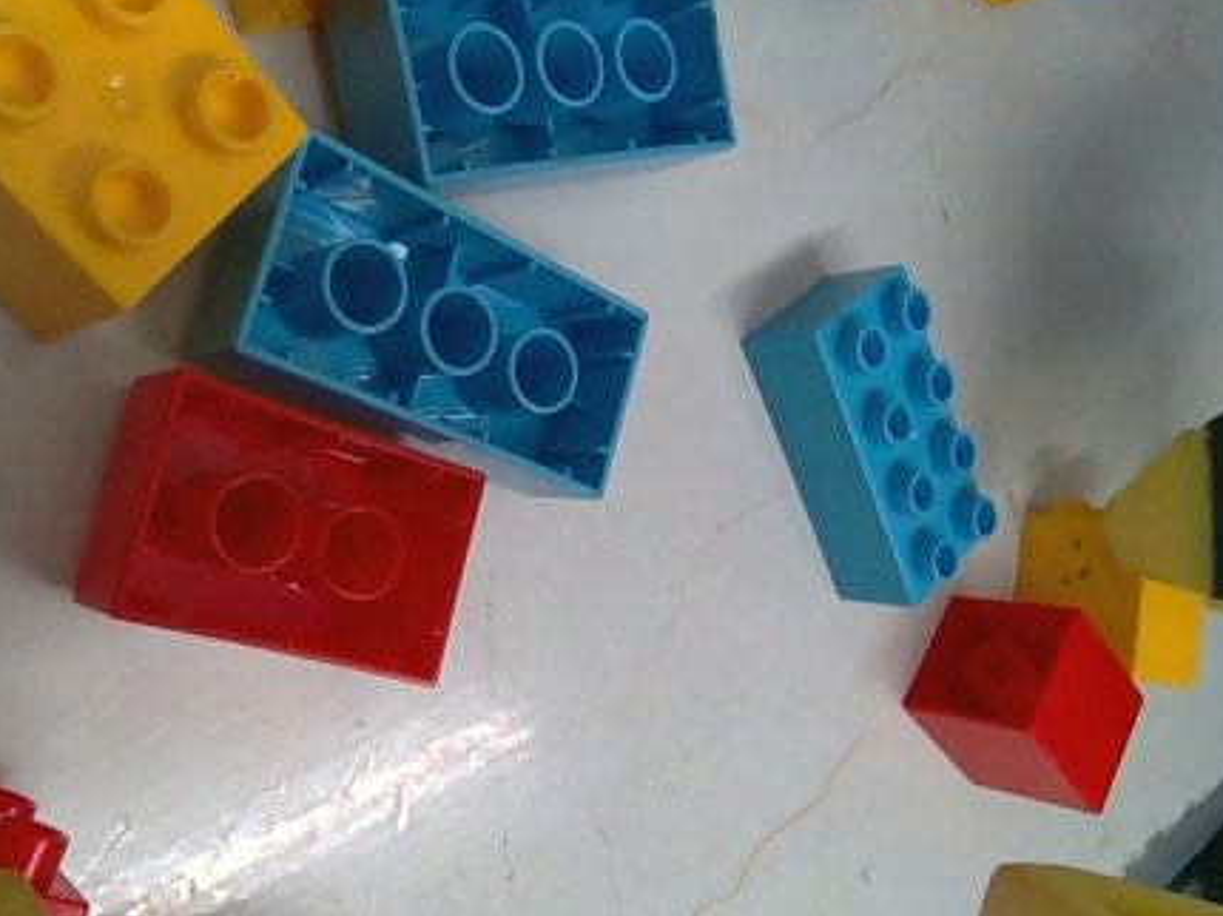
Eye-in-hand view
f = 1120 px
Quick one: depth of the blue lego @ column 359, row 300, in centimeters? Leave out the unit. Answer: 15.5
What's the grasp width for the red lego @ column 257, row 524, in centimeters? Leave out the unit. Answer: 3.0
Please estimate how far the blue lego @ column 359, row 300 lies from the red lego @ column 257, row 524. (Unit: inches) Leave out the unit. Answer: 1.4
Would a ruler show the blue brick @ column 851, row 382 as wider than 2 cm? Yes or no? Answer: Yes.
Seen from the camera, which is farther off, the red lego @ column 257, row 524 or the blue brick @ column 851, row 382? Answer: blue brick
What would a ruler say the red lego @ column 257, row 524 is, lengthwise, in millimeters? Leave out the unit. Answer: 50
